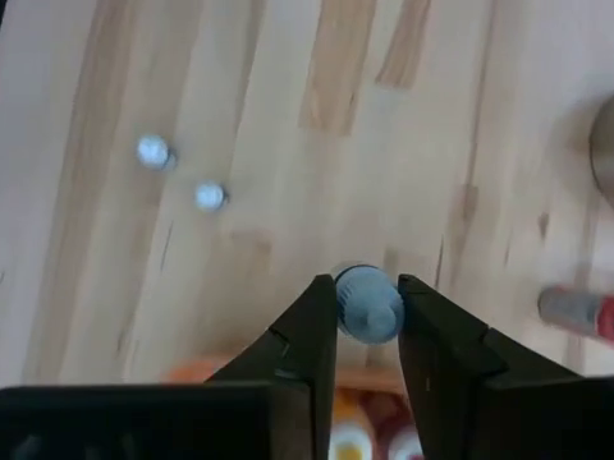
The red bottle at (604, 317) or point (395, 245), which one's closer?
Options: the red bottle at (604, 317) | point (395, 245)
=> the red bottle at (604, 317)
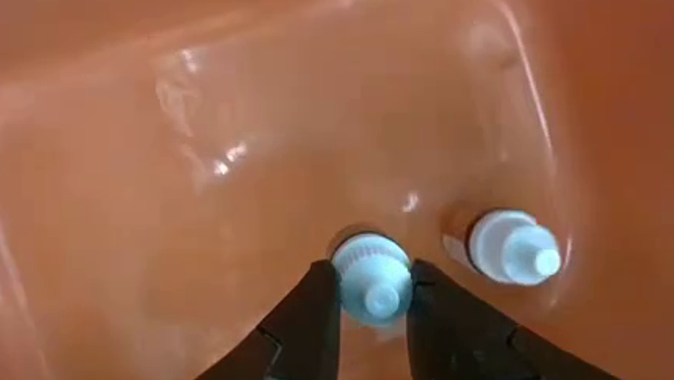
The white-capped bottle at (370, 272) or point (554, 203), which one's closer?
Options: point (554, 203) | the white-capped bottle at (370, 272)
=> the white-capped bottle at (370, 272)
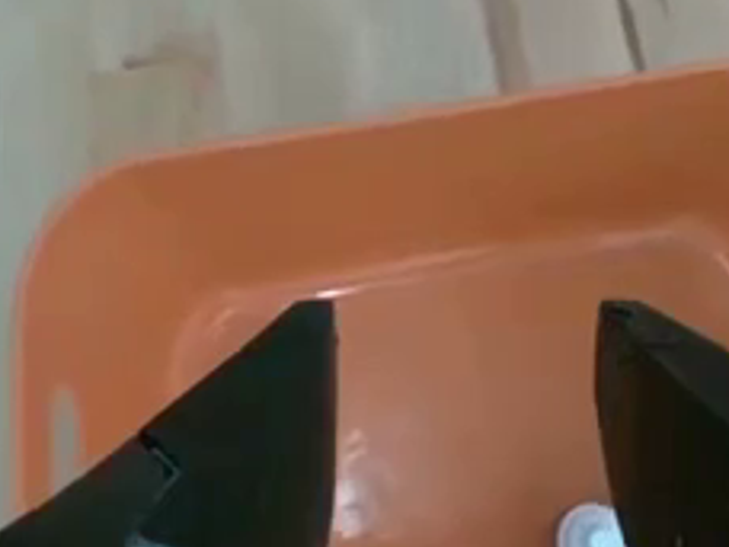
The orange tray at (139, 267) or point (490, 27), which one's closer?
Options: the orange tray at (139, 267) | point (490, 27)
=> the orange tray at (139, 267)
